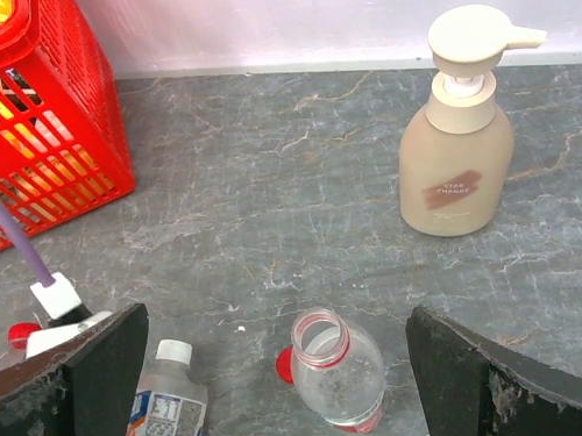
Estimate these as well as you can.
Looking from the camera, on which side of the beige pump soap bottle seen at (459, 138) would you fail to find the white cap seen at (174, 350), right or left?
a. left
b. right
-> b
If the white cap seen at (174, 350) is towed to the left on screen, is it being pulled toward the beige pump soap bottle seen at (459, 138)?
a. no
b. yes
-> a
